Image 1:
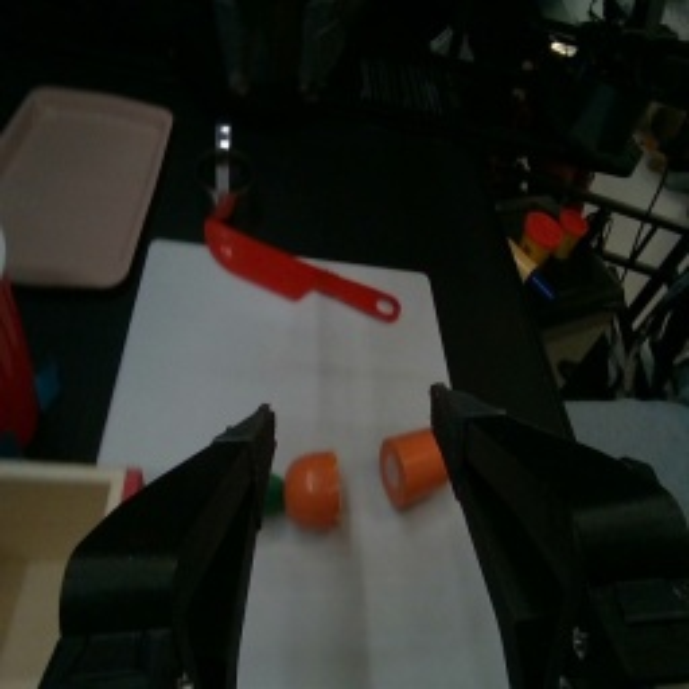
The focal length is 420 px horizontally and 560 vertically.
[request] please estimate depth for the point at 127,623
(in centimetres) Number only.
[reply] 7
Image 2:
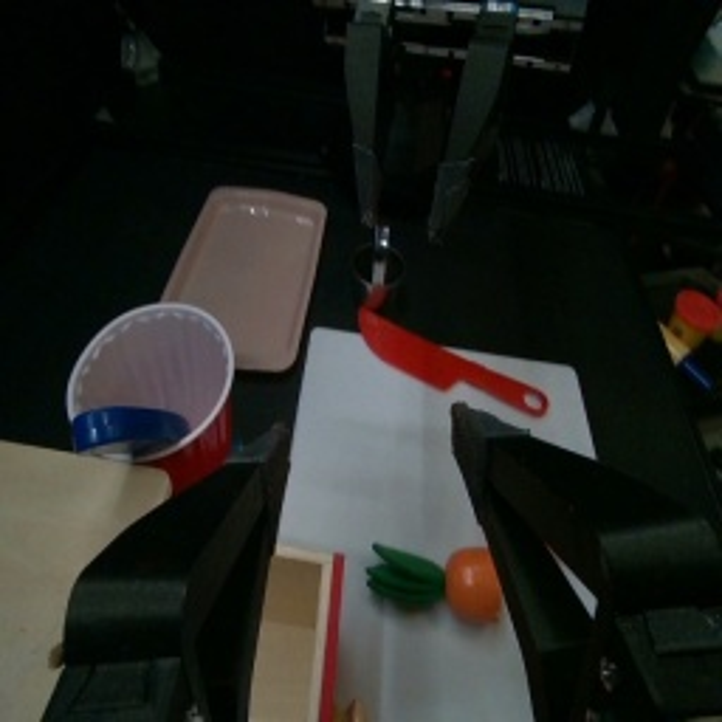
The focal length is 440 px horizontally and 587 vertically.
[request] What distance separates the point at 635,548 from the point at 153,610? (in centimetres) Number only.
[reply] 8
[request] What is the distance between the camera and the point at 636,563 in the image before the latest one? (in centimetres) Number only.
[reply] 7
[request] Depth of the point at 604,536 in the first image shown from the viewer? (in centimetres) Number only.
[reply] 7
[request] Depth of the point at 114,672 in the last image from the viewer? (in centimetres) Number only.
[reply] 7
